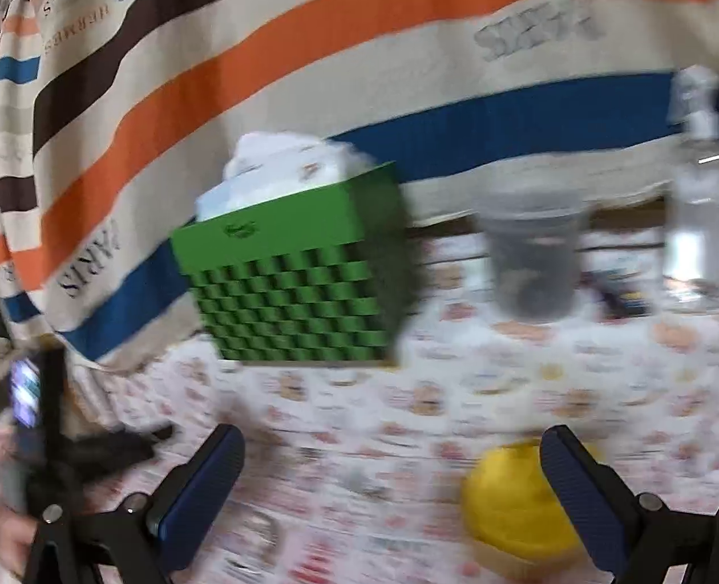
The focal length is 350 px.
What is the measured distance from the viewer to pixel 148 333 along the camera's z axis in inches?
14.69

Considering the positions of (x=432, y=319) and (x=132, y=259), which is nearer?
(x=432, y=319)

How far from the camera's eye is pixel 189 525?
0.06 m

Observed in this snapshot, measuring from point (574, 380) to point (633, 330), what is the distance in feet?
0.21

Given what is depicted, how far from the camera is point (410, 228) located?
0.34 metres

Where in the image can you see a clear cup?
(533, 255)

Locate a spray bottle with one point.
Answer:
(702, 197)

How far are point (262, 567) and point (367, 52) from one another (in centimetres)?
46.2

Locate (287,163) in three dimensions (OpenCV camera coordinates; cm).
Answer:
(-5.8, -10.2, 26.1)

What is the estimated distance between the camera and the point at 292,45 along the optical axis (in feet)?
0.88

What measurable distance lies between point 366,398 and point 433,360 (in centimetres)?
7.6

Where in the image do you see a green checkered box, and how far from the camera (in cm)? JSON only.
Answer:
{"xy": [294, 282], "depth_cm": 25.1}

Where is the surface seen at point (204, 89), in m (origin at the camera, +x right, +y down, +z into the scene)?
(-0.165, -0.213, 0.296)

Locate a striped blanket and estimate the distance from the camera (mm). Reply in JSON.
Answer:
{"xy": [338, 55], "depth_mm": 265}

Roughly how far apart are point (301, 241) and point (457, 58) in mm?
213

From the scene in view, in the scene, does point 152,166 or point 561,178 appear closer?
point 561,178

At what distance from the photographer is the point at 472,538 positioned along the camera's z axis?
0.623ft

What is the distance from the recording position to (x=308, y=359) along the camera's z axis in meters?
0.28

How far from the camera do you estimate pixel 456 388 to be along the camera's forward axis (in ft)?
0.89

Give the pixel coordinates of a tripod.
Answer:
(31,397)

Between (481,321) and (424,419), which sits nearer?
(481,321)

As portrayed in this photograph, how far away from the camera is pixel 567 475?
7.4cm
